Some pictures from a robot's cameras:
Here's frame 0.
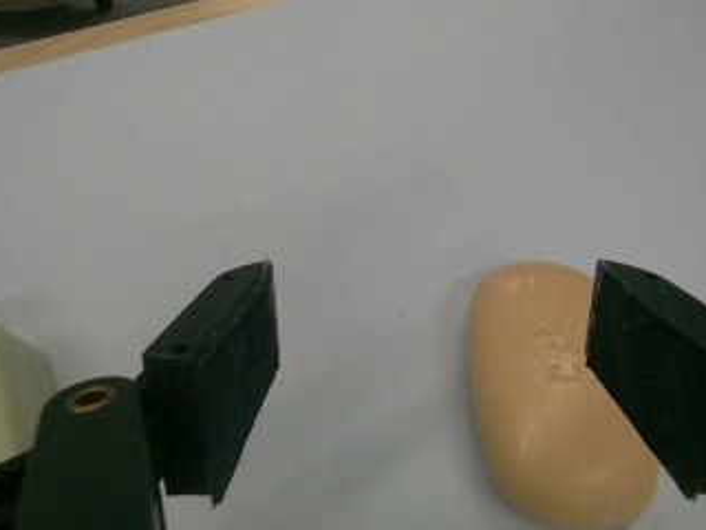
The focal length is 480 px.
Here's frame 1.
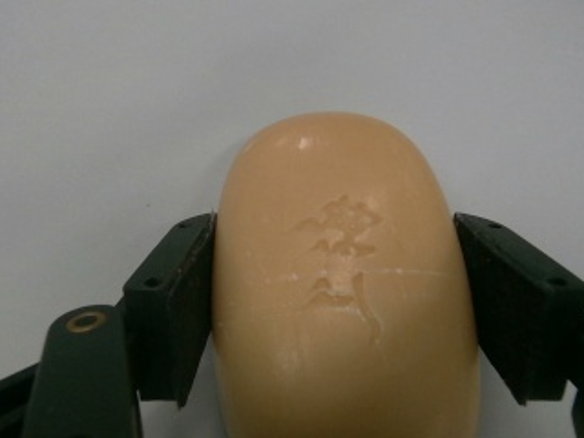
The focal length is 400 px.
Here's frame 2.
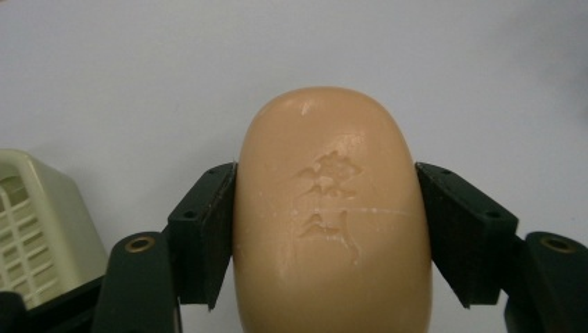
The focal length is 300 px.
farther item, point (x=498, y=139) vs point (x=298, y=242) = Point (x=498, y=139)
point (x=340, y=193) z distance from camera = 7.7 centimetres
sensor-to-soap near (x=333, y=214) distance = 7.5 centimetres
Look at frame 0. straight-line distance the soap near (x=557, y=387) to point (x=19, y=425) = 15.7 centimetres
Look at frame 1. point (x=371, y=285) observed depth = 7.1 centimetres
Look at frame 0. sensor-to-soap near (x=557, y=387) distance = 14.4 centimetres
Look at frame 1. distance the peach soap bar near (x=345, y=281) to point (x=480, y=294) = 3.1 centimetres
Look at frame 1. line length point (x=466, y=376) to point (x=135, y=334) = 6.0 centimetres
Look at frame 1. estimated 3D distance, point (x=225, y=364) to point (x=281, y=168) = 4.0 centimetres
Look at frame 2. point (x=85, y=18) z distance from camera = 25.1 centimetres
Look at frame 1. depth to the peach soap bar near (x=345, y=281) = 7.2 centimetres
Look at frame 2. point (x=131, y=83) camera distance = 21.7 centimetres
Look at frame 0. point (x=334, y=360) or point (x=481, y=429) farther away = Point (x=334, y=360)
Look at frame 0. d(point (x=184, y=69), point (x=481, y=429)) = 26.8 centimetres
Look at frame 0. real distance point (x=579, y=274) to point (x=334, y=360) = 9.7 centimetres
